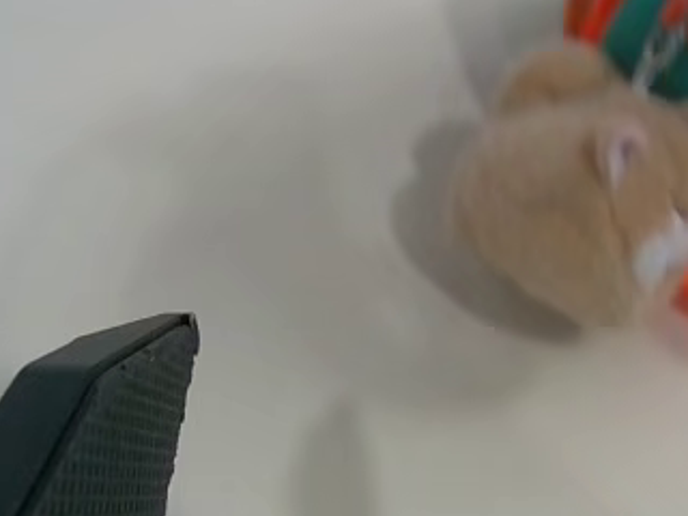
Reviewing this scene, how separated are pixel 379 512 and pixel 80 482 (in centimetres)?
14.8

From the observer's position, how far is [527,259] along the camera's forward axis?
0.209m

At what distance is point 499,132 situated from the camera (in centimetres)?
21.7

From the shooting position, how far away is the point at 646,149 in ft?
0.637

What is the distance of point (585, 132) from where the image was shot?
0.197 metres

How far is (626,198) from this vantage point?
192 millimetres

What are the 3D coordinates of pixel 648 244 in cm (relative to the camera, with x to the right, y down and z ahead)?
(7.1, -0.3, 19.2)

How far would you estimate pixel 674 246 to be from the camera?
0.195m

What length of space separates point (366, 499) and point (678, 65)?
0.135 meters

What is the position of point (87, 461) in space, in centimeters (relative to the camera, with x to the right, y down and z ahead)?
(-2.2, 1.7, 7.3)

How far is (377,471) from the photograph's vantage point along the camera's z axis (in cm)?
21.7

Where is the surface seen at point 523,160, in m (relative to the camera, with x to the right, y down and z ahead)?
(0.044, -0.024, 0.204)

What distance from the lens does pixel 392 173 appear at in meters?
0.281

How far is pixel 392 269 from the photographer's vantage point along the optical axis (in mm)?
256

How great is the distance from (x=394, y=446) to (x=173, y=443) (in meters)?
0.128
